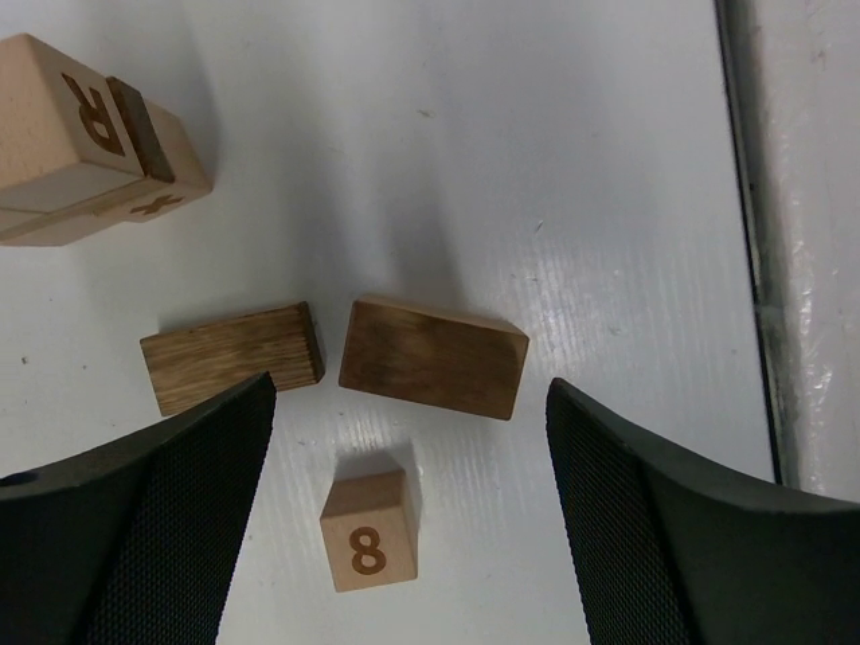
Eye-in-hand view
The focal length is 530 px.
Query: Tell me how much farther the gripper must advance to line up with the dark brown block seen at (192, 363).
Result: 2.7 centimetres
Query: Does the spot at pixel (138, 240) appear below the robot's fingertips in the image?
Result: no
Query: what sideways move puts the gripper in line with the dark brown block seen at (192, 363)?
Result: 7.9 centimetres left
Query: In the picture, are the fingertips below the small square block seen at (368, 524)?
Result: no
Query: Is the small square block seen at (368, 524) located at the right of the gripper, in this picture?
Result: no
